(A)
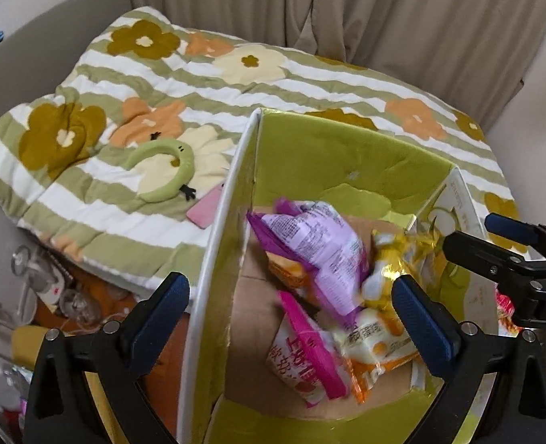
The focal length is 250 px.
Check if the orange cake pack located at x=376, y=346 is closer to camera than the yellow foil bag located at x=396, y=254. yes
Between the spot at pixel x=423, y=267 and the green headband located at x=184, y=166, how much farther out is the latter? 25.9 cm
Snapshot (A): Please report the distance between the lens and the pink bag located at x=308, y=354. 16.7 cm
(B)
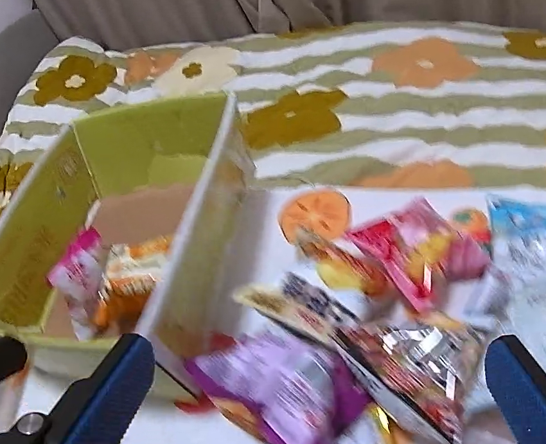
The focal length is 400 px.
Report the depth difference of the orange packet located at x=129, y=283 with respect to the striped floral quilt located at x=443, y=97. -43.3 cm
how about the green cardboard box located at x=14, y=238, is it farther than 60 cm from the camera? no
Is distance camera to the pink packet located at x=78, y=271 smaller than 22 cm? no
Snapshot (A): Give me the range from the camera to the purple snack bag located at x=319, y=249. 19.0 cm
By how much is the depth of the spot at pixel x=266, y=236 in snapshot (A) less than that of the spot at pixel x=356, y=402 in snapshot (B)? 4.2 cm
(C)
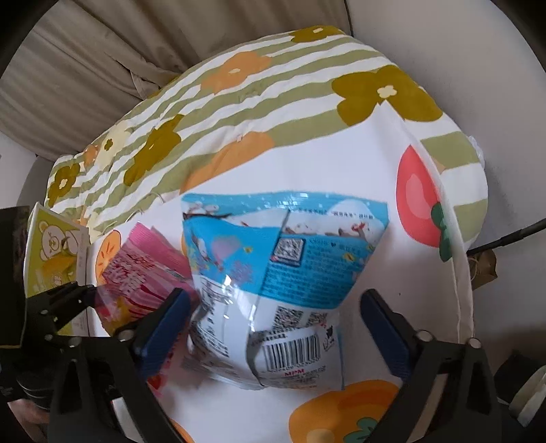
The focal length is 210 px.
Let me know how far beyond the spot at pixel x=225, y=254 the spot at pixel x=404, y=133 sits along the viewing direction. 3.1 cm
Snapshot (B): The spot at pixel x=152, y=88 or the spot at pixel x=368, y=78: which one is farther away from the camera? the spot at pixel x=152, y=88
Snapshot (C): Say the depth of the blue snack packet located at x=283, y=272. 7.7 cm
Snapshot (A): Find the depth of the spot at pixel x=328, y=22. 74.5 cm
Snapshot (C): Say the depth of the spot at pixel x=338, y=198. 9.4 cm
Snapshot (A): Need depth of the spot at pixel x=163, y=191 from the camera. 48.8 cm
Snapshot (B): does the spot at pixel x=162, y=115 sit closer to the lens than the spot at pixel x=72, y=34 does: yes
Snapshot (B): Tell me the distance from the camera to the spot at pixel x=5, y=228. 36.7 cm
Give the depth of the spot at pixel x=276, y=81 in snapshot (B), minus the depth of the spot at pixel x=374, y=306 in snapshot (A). 74.8 cm
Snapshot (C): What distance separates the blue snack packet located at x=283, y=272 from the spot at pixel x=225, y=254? 2.5 cm
